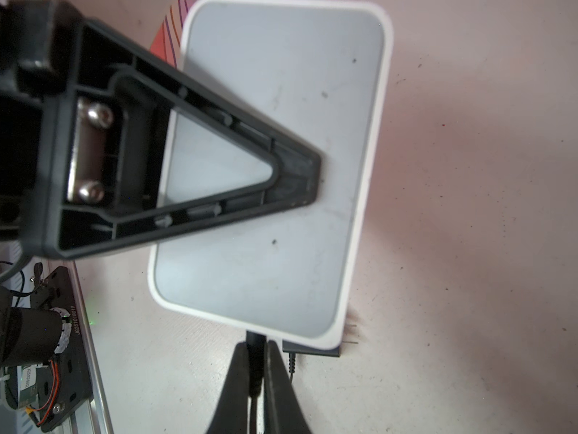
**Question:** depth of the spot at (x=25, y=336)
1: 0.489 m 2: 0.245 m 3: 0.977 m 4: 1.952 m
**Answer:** 2

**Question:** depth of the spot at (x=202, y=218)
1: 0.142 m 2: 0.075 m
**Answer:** 2

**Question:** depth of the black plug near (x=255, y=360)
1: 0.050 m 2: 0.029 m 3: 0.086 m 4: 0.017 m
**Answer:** 3

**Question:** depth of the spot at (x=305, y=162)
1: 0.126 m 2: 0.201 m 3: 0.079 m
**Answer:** 3

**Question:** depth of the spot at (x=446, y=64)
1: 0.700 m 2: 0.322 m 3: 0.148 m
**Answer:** 2

